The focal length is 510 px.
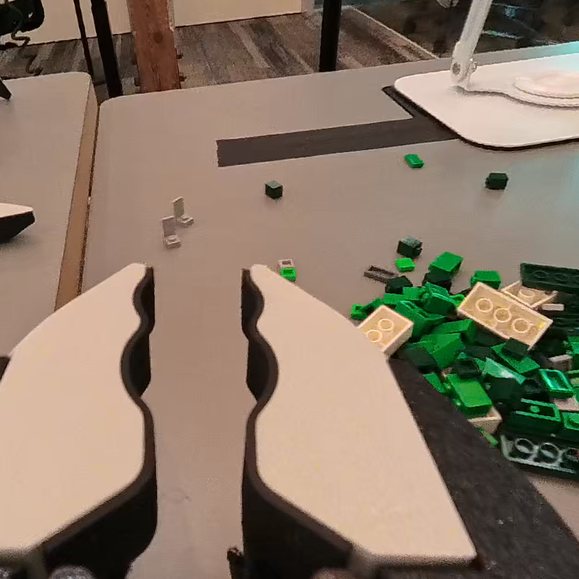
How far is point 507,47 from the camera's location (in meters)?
2.884

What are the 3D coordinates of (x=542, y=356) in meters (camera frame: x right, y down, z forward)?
(0.101, 0.029, 0.234)

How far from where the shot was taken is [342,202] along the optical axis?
34.9 cm

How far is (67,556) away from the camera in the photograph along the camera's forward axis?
59 millimetres

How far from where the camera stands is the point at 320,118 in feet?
1.509

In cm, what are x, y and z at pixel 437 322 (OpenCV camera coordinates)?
(6.3, 1.6, 24.7)

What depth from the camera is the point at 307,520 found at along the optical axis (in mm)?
67

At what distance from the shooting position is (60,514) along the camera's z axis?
61 mm

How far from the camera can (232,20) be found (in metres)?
3.586

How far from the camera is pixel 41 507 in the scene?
61 mm

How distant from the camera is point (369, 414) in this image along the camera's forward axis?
8.6cm
